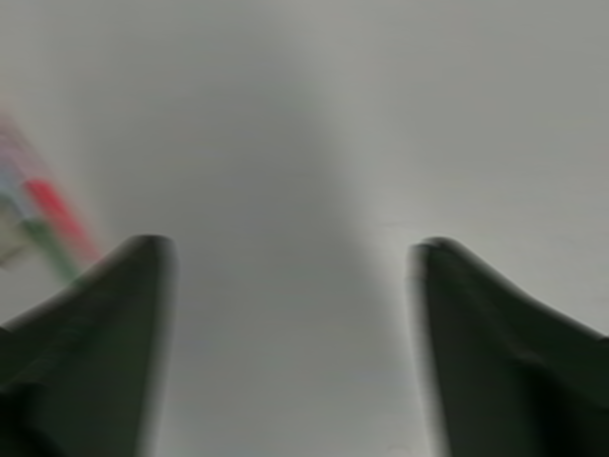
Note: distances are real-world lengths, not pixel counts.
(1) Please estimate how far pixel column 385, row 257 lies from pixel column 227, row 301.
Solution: Roughly 0.07 m
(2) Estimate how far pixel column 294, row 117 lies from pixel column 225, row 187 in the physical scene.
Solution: Roughly 0.04 m
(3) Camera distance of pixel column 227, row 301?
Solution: Roughly 0.34 m
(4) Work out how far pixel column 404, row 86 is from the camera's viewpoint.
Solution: Roughly 0.34 m
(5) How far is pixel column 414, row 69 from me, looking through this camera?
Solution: Roughly 0.34 m
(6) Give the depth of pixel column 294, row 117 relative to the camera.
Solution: Roughly 0.34 m
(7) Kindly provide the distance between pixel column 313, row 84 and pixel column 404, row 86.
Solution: Roughly 0.04 m
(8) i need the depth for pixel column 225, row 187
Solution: Roughly 0.34 m
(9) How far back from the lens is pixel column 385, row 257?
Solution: Roughly 0.33 m
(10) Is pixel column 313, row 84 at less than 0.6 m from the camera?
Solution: Yes
